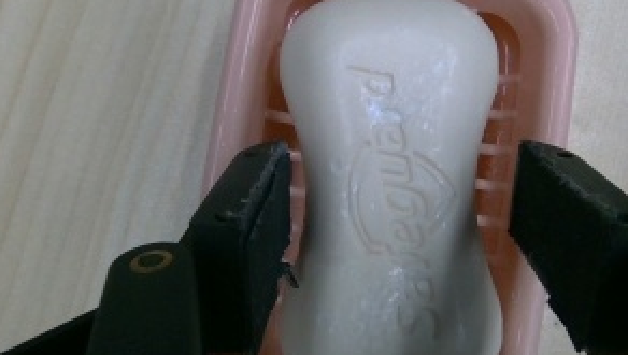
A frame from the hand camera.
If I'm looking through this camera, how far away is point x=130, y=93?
14.9 cm
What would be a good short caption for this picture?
Gripper over soap in a pink dish
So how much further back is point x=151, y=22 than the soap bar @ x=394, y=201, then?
5.2 cm
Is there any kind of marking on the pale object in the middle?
Yes, it has lettering running lengthwise along it, with curved lines around the middle.
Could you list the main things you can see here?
White soap bar, pink soap dish, black gripper fingers, pale wood-grain surface
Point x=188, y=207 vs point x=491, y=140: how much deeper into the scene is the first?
2.6 cm
